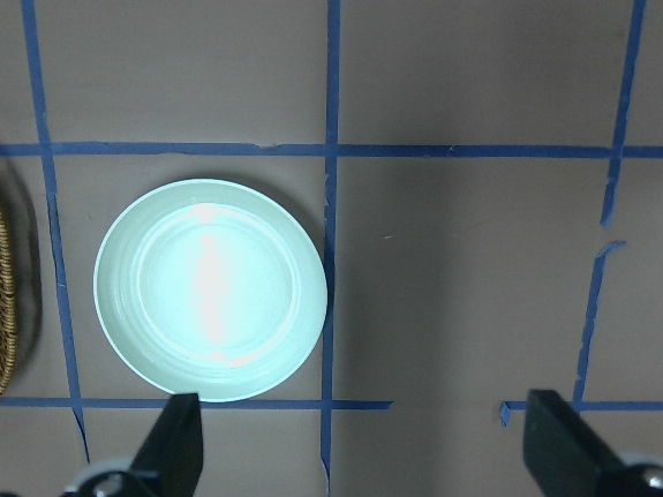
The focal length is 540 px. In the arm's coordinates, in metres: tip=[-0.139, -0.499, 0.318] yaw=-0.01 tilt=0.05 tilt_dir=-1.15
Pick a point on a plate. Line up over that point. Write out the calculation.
Plate: at (210, 283)
Going straight down, the gripper lands at: (337, 229)
Gap right in the picture ≈ -0.112 m
Gap up in the picture ≈ -0.044 m
Picture right, in the arm's axes = (cos(yaw), sin(yaw)) = (cos(-0.01), sin(-0.01)) = (1.000, -0.010)
Picture up, in the arm's axes = (-sin(yaw), cos(yaw)) = (0.010, 1.000)
Move = gap right * picture right + gap up * picture up = -0.112 * (1.000, -0.010) + (-0.044) * (0.010, 1.000) = (-0.112, -0.043) m
Goal = tip + move = (-0.139, -0.499) + (-0.112, -0.043) = (-0.251, -0.542) m
Length of the move = sqrt((-0.112)^2 + (-0.043)^2) = 0.120 m
Lined up before moving (within 0.02 m)? 0.120 >= 0.02, so no
